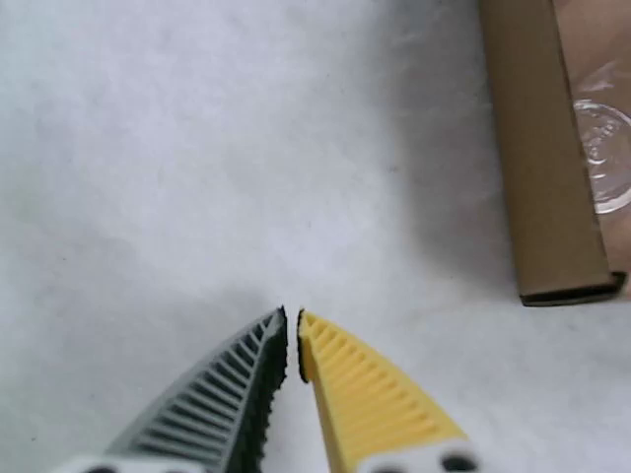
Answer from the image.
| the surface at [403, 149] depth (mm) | 175 |
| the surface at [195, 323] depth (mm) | 170 |
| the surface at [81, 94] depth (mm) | 181 |
